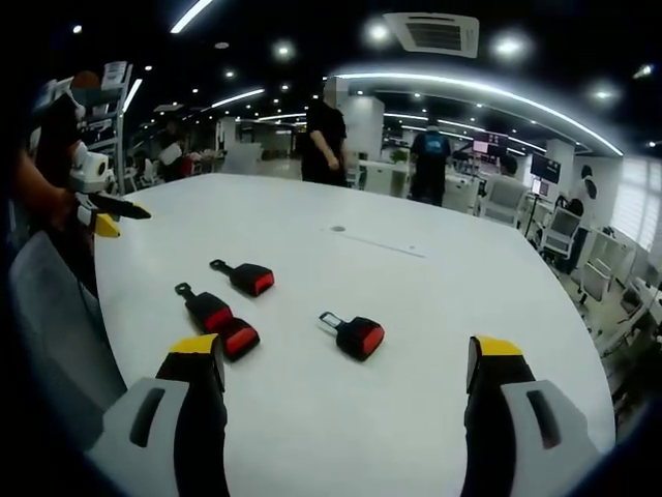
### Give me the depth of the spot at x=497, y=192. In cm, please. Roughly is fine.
212

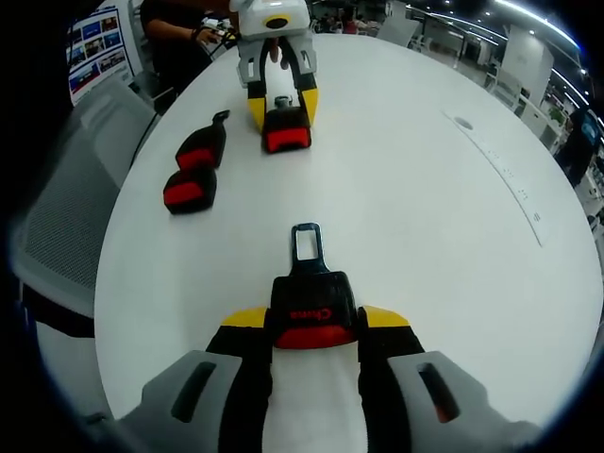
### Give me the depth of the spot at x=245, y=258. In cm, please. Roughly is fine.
15

